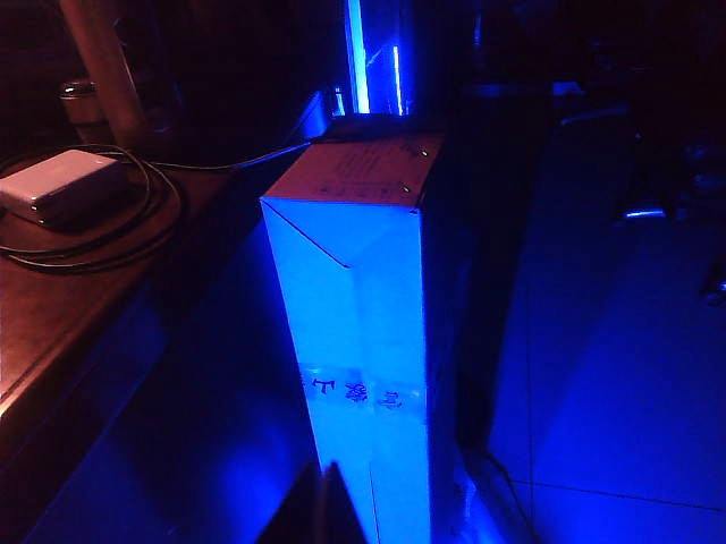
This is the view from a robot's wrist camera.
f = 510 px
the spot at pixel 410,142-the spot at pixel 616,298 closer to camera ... the spot at pixel 410,142
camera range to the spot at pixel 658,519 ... 932 mm
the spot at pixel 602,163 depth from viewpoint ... 2069 mm
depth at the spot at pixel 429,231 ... 358 mm
